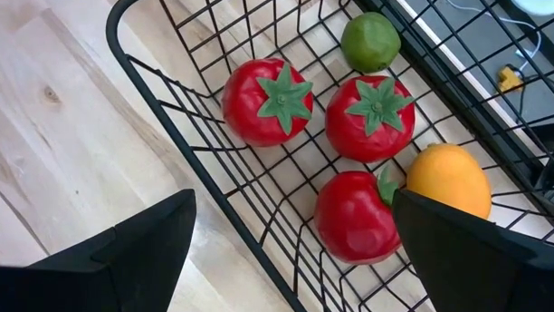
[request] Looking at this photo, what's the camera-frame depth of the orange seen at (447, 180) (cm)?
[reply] About 21.9 cm.
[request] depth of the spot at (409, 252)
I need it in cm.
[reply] About 10.5 cm.
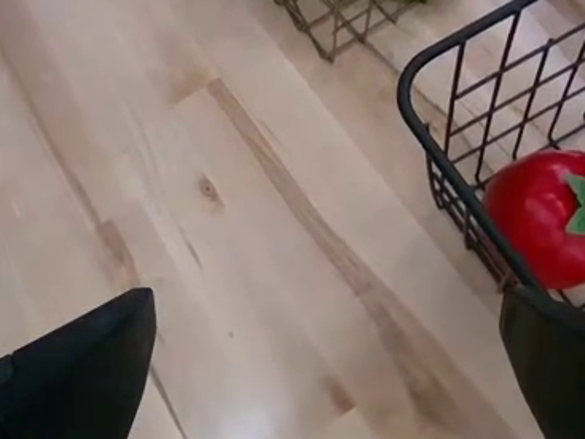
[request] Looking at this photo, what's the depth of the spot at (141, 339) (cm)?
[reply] About 9.7 cm.
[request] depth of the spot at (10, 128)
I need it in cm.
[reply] About 35.9 cm.
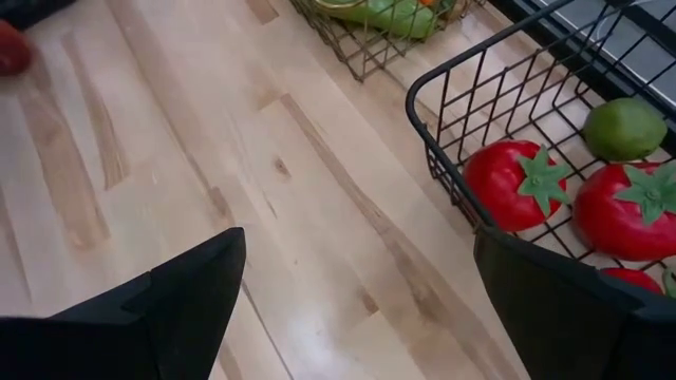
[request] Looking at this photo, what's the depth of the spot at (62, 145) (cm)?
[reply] About 36.7 cm.
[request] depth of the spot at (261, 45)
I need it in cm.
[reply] About 37.7 cm.
